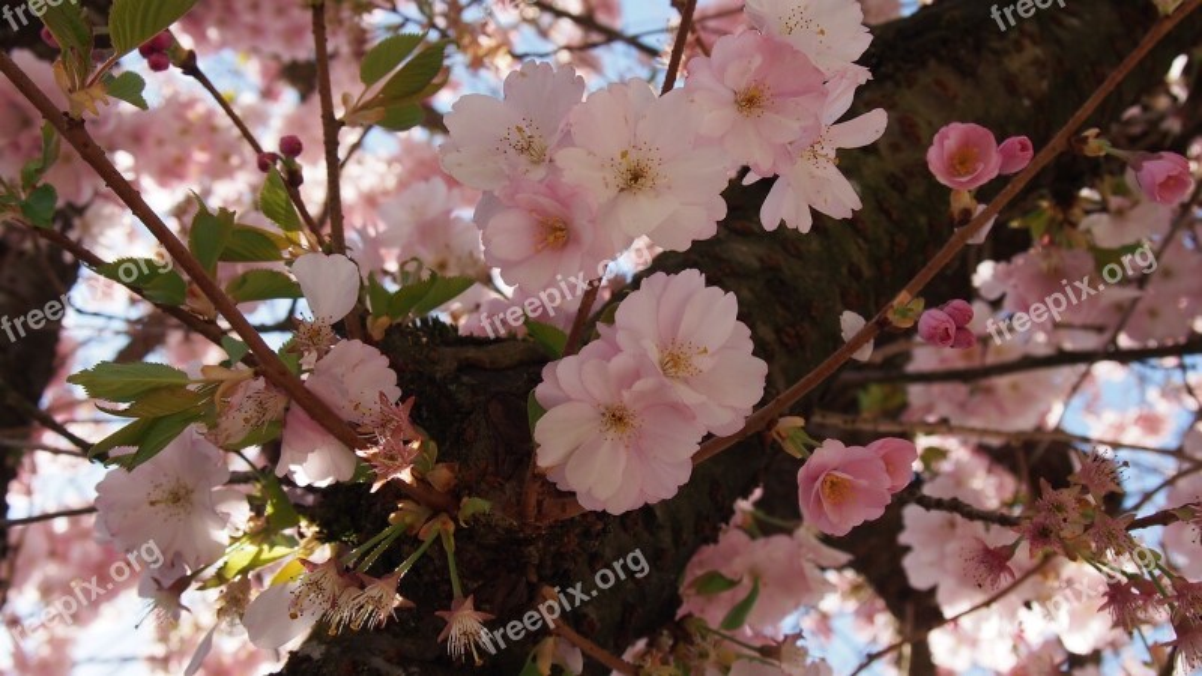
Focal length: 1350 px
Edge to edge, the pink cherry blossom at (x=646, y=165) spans 1.6 inches.
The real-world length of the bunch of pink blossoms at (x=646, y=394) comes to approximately 2.3 inches.
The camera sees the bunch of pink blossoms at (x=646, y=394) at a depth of 11.7 inches.
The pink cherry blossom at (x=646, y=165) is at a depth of 11.6 inches.
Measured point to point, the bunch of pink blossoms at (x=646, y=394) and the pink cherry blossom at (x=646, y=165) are 2.0 inches apart.
